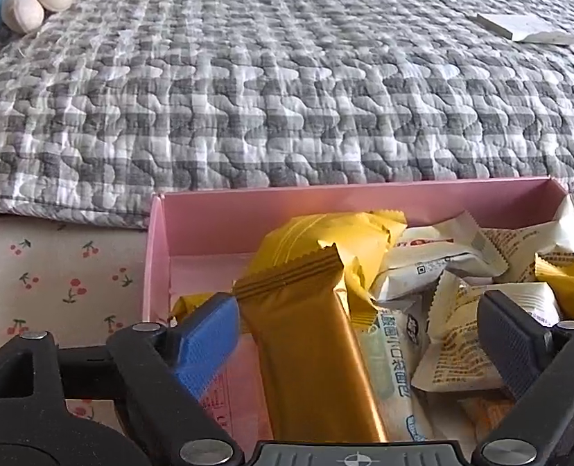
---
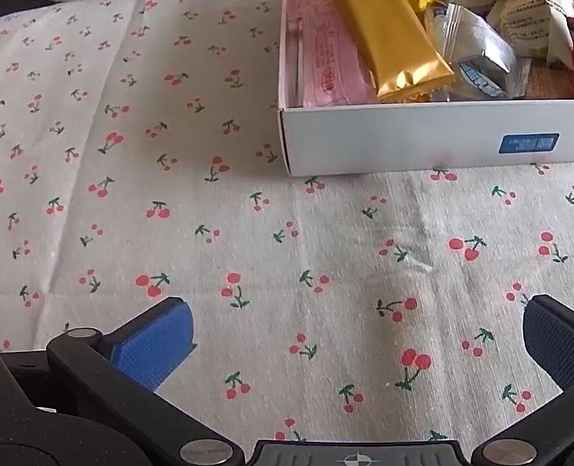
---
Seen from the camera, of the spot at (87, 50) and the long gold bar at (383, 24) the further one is the spot at (87, 50).
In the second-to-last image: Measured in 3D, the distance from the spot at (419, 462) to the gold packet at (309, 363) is eleven centimetres.
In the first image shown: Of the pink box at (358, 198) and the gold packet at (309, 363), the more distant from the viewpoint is the pink box.
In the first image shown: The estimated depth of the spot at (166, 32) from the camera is forty-two centimetres.
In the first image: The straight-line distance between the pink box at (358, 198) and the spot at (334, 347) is fourteen centimetres.
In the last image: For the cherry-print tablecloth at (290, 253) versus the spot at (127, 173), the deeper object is the spot at (127, 173).
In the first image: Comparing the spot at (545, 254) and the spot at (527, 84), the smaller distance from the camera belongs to the spot at (545, 254).
